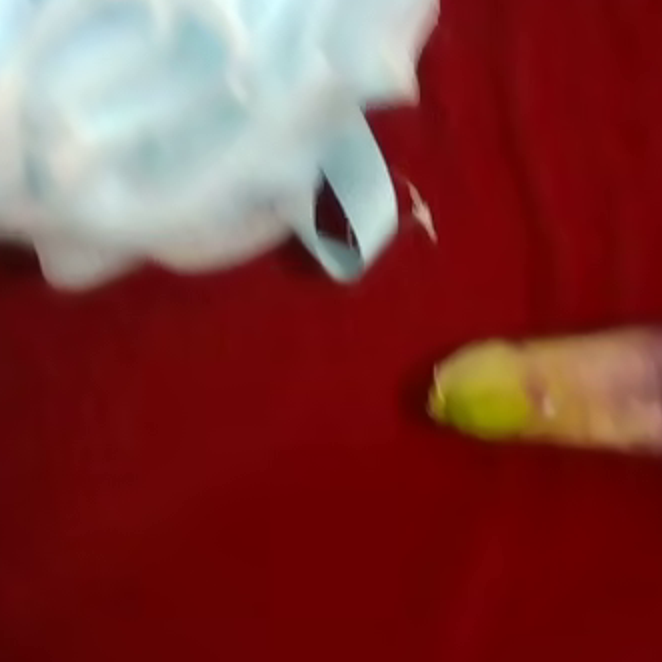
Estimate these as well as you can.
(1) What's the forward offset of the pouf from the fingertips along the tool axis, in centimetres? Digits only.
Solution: 14.7
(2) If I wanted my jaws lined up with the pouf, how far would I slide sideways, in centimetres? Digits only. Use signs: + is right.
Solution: -6.6
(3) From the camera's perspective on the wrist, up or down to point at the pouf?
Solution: up
